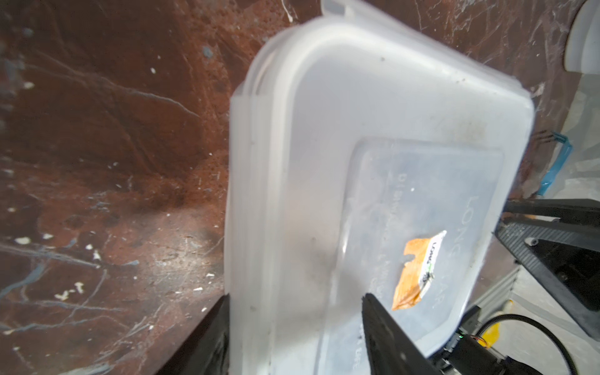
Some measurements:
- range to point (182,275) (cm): 13.3
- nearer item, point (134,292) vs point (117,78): point (117,78)
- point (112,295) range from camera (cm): 11.8
